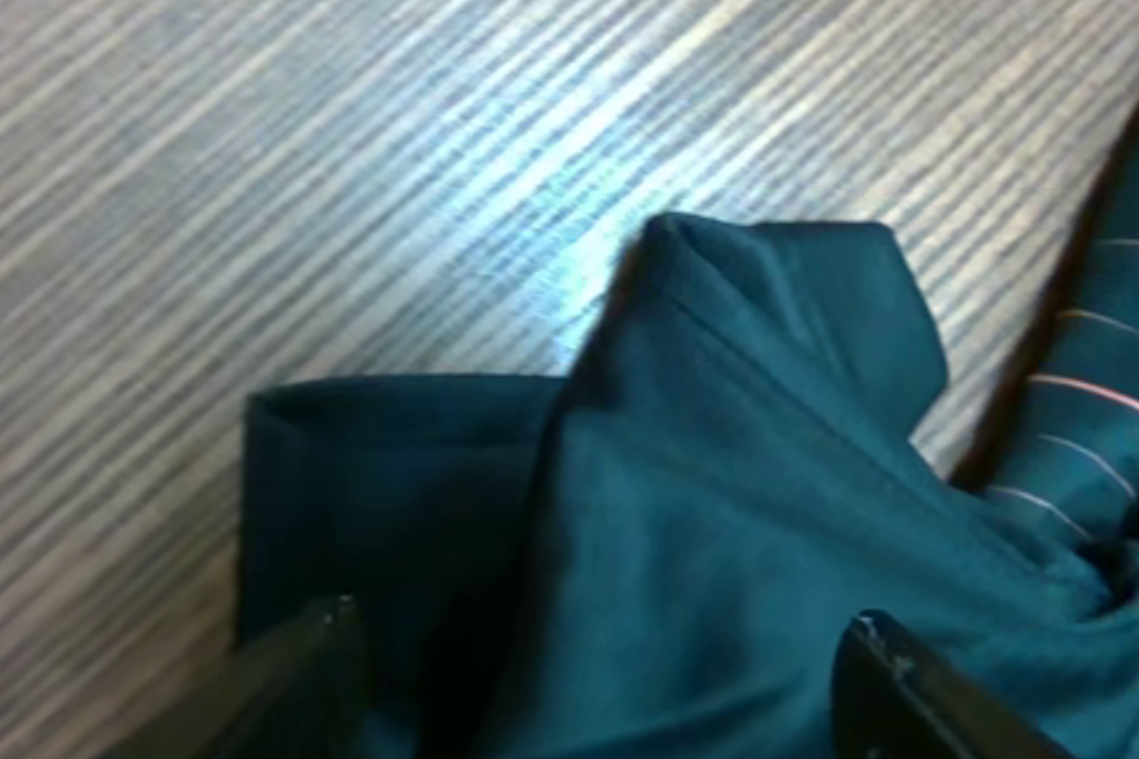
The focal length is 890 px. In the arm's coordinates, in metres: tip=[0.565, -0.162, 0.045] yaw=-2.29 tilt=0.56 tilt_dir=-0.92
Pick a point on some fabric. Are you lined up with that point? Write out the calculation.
Fabric: at (612, 534)
Spot straight below the gripper: (572, 586)
Gap right in the image ≈ 0.006 m
Gap up in the image ≈ 0.007 m
Image right, in the arm's axes = (cos(yaw), sin(yaw)) = (cos(-2.29), sin(-2.29)) = (-0.659, -0.752)
Image up, in the arm's axes = (-sin(yaw), cos(yaw)) = (0.752, -0.659)
Move = gap right * image right + gap up * image up = 0.006 * (-0.659, -0.752) + 0.007 * (0.752, -0.659) = (0.001, -0.009) m
Goal = tip + move = (0.565, -0.162) + (0.001, -0.009) = (0.566, -0.171) m
Distance to move = sqrt(0.001^2 + (-0.009)^2) = 0.009 m
Lined up (within 0.02 m)? 0.009 < 0.02, so yes
